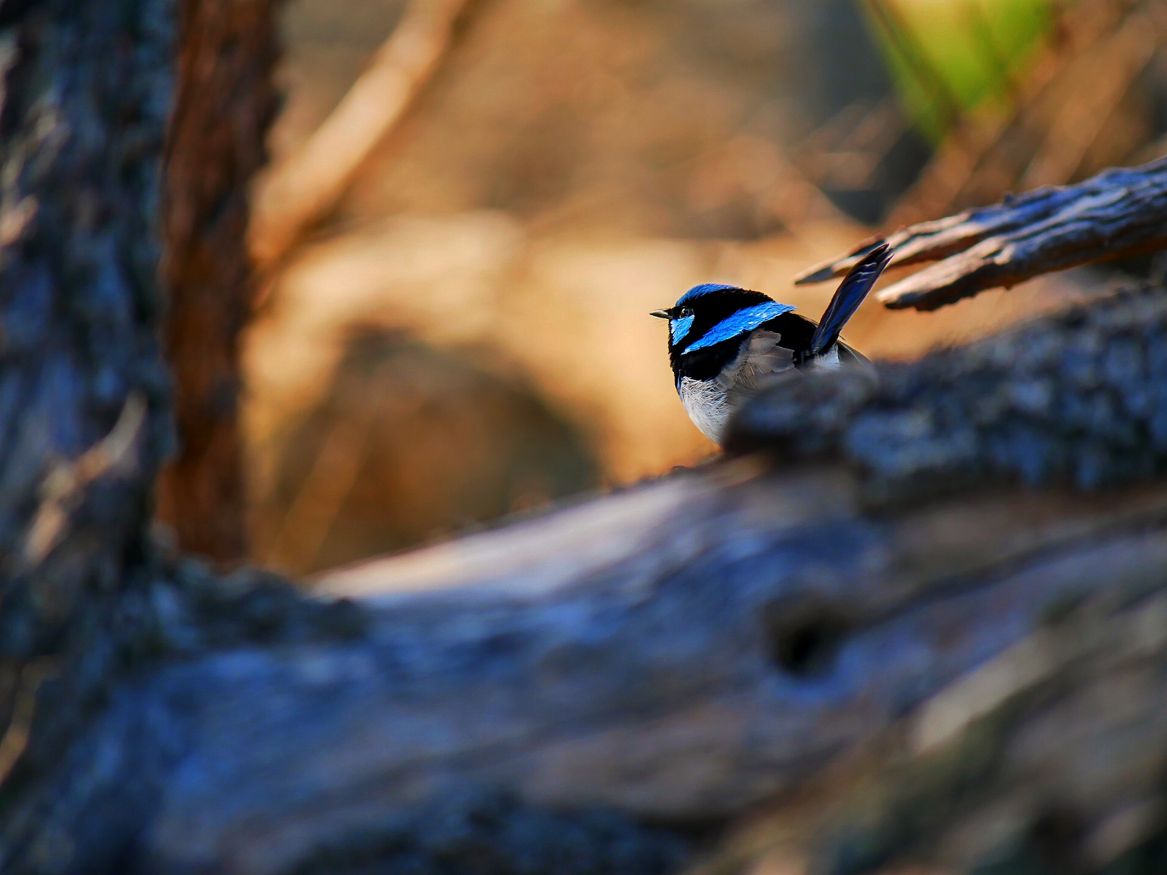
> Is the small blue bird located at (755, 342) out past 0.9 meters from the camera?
no
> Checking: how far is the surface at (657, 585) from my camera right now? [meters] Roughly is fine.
0.50 meters
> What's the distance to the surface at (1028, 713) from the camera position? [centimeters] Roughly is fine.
42 centimeters
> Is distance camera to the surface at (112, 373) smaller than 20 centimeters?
no
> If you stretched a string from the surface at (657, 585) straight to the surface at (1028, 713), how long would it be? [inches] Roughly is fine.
5 inches
